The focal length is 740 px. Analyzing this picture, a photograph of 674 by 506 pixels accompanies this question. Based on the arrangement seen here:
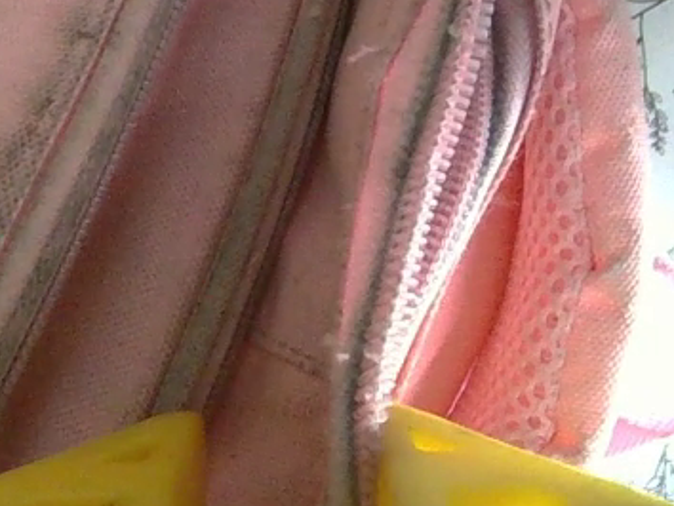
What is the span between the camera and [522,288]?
0.388 ft

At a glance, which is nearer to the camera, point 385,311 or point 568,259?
point 385,311

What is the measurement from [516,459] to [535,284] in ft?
0.141

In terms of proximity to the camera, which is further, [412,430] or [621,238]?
[621,238]

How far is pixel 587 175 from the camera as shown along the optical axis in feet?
0.370

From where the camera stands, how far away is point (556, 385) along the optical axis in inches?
4.54

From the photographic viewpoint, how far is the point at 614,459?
184 mm

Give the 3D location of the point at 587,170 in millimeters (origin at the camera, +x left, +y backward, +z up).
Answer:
(-37, -113, 12)

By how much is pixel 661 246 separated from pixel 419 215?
4.64 inches

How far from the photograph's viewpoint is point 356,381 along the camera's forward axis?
0.295 ft

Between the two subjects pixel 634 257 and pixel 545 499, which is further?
pixel 634 257

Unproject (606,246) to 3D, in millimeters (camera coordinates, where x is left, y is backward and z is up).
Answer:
(-39, -112, 1)

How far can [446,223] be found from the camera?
9.6 cm

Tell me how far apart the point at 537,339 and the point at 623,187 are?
0.026m

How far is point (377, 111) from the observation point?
9.7cm

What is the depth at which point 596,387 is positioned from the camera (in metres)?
0.113

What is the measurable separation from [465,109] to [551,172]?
0.026m

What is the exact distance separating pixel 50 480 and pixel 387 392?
1.54 inches

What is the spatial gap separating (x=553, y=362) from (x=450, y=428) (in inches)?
1.39

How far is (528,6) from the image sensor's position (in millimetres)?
101

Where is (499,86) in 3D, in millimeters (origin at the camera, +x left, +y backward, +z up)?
(-22, -101, 23)
